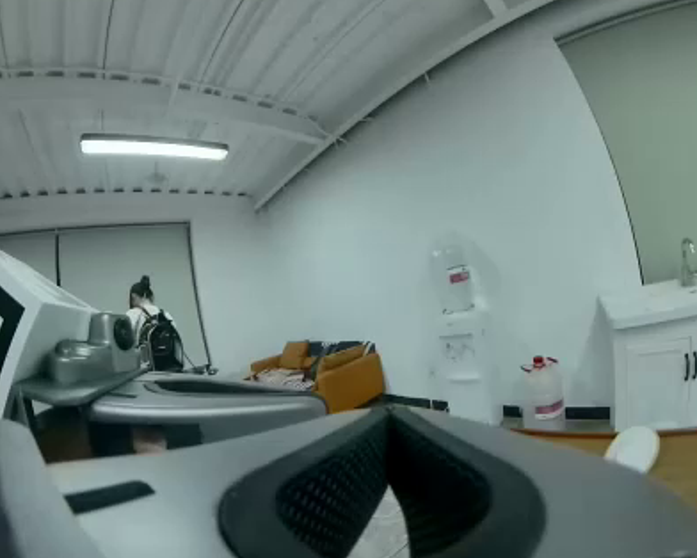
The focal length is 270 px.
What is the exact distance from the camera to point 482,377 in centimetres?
143.8

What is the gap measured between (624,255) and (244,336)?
158.23 inches

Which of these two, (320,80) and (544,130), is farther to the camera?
(320,80)

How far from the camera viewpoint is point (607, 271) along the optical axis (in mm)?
1062

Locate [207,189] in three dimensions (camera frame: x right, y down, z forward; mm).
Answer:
(-1959, -1214, 3469)

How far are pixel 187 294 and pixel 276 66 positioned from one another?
290.2cm

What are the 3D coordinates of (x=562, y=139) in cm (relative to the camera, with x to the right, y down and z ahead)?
(120.9, -82.8, 115.2)

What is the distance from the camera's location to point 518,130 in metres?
1.34

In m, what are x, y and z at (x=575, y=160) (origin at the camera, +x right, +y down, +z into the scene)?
(1.255, -0.687, 1.121)

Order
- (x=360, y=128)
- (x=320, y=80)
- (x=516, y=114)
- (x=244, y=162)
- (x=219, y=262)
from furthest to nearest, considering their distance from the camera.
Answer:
(x=219, y=262) → (x=244, y=162) → (x=360, y=128) → (x=320, y=80) → (x=516, y=114)

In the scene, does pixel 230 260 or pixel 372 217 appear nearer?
pixel 372 217

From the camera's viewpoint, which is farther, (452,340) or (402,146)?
(402,146)

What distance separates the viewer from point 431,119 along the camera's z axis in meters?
1.80

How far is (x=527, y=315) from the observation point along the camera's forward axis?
1436 mm

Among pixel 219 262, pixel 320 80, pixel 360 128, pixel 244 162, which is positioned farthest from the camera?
pixel 219 262

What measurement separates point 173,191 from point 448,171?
3469 millimetres

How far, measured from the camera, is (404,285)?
2141mm

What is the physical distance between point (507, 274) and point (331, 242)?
1772 millimetres

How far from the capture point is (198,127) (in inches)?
86.52

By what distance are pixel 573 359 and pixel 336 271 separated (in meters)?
2.19

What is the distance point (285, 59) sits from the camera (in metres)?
1.67

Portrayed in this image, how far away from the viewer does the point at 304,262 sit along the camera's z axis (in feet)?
10.52

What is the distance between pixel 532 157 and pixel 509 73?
0.62 meters
